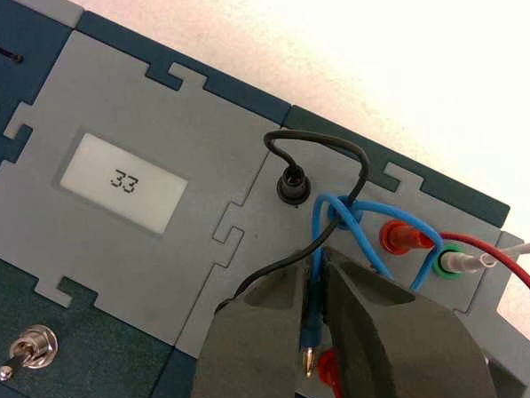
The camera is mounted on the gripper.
the black plug at (293, 185) distance from lens: 0.14 meters.
distance from the red plug at (400, 238) to the black plug at (293, 185): 0.05 meters.
range to the red plug at (400, 238): 0.15 meters.
